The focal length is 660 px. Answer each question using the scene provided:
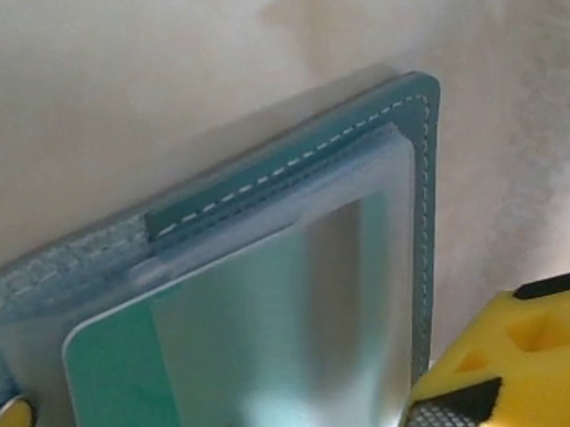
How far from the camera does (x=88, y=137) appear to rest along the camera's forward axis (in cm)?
7.0

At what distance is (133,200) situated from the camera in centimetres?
7.7

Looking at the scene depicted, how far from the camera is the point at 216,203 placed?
0.273 ft

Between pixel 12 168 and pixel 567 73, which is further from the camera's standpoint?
pixel 567 73

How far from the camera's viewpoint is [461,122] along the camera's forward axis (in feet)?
0.422

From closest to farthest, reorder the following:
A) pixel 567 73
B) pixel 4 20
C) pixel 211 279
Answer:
pixel 4 20
pixel 211 279
pixel 567 73

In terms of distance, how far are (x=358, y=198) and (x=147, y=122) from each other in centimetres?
3.6

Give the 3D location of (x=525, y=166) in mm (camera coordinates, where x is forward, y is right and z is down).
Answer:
(158, 57, -11)

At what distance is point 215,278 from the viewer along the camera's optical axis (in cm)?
8.1

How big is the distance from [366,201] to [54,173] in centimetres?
4.8

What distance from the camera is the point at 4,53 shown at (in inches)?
2.40

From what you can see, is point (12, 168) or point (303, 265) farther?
point (303, 265)

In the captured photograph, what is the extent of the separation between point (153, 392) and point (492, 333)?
6.9 centimetres

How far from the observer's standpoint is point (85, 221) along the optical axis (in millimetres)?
73

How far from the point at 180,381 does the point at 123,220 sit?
21mm

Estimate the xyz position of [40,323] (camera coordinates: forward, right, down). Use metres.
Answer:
(0.067, -0.026, 0.012)

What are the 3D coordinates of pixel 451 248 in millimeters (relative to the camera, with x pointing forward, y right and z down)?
(142, 35, 8)

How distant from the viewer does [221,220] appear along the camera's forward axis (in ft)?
0.273

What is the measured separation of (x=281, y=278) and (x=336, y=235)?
0.039 feet

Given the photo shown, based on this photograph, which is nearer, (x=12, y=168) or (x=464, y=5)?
(x=12, y=168)

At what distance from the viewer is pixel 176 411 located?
3.17 inches

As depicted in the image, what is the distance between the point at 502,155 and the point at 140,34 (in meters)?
0.099

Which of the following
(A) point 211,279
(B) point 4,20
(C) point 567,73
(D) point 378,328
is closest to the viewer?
(B) point 4,20
